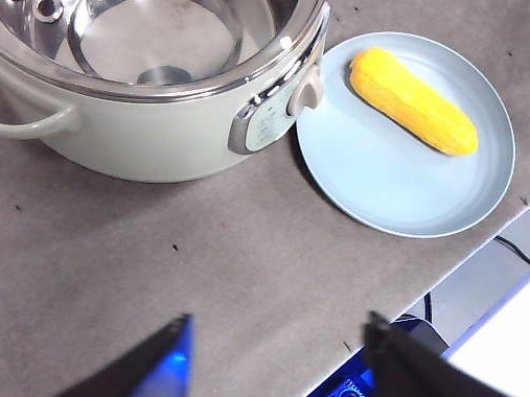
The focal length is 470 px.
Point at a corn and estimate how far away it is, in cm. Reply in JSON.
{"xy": [381, 79], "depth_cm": 41.7}
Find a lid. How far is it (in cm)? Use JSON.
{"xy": [153, 41], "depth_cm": 40.6}
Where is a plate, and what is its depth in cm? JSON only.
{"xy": [407, 189], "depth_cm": 41.5}
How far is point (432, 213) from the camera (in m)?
0.411
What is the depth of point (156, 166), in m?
0.337
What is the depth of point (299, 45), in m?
0.299
